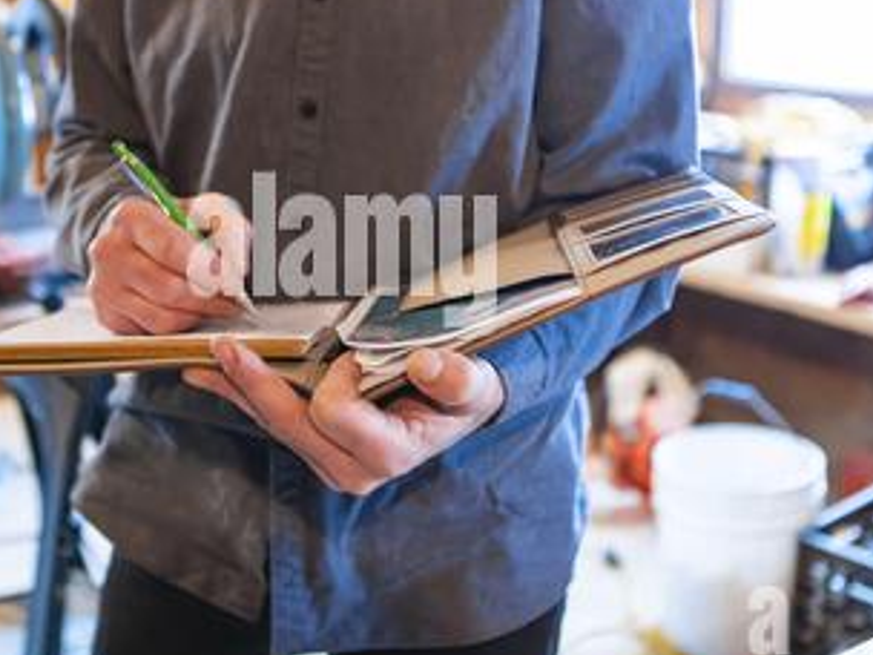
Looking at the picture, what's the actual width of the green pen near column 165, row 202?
10 millimetres
